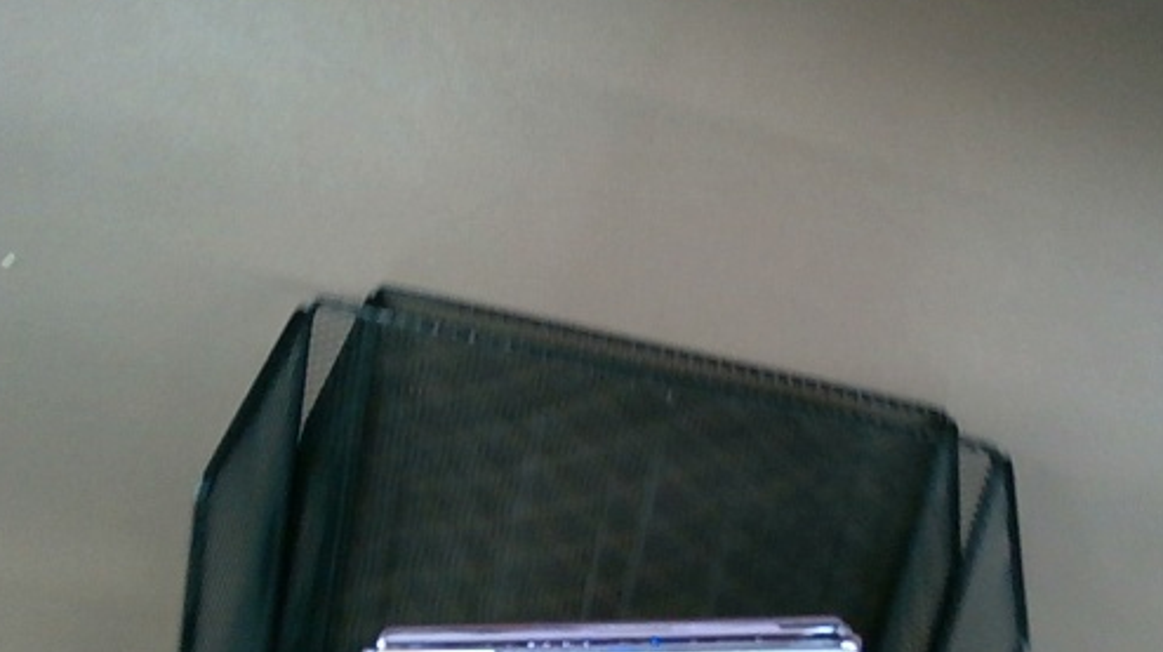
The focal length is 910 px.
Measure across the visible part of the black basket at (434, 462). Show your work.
Actual size ≈ 25.5 cm
Edge pixels: (187, 589), (1015, 525)
Size in pixels = sqrt((1015 - 187)^2 + (589 - 525)^2) = 830 px
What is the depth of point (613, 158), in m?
0.36
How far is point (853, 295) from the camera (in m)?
0.37
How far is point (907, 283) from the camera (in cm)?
37.2
